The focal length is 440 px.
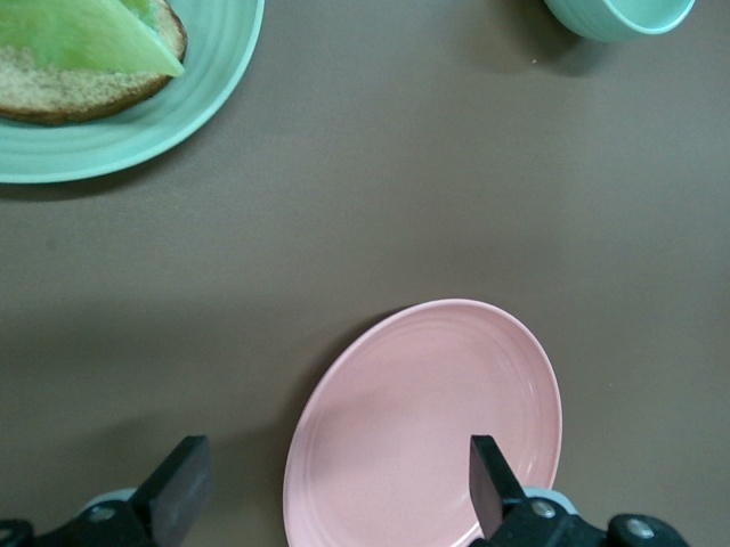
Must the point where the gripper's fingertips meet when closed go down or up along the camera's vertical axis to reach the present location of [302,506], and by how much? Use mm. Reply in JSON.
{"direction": "down", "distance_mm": 63}

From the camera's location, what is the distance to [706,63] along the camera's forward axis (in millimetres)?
398

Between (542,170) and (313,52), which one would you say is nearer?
(313,52)

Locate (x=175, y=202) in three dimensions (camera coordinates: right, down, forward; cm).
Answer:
(-9.3, -3.7, 21.2)

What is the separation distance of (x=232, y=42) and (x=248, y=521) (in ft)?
0.80

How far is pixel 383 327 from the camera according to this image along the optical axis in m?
0.24

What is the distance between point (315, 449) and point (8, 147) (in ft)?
0.66

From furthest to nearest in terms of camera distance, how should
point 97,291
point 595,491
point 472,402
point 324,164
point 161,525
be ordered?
point 595,491 > point 472,402 > point 324,164 > point 97,291 > point 161,525

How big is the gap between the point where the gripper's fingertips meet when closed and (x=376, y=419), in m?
0.11

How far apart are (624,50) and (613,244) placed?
6.05 inches

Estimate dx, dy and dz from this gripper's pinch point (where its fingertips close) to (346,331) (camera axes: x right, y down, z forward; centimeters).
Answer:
(-0.3, -3.2, 9.2)

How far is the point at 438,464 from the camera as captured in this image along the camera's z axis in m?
0.29

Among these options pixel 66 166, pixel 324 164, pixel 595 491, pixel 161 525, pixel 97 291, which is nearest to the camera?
pixel 161 525

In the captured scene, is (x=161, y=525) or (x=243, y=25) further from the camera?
(x=243, y=25)

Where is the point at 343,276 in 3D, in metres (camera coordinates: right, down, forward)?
(-0.014, -0.001, 0.254)

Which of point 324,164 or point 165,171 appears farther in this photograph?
point 324,164

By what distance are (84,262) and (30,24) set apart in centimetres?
9.3

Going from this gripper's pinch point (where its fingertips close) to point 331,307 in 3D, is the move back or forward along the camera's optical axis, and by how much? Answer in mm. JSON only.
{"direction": "forward", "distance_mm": 87}

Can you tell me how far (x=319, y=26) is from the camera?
0.24 meters

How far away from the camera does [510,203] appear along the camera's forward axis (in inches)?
12.02

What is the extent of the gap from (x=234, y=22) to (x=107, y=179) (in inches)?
3.69

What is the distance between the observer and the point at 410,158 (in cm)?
26.8

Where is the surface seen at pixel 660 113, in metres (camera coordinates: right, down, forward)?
(0.249, -0.141, 0.373)

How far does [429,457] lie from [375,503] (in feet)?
0.14

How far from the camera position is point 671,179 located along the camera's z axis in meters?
0.39

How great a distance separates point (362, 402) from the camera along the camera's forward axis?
0.26 m

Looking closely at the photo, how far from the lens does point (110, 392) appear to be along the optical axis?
0.20 metres
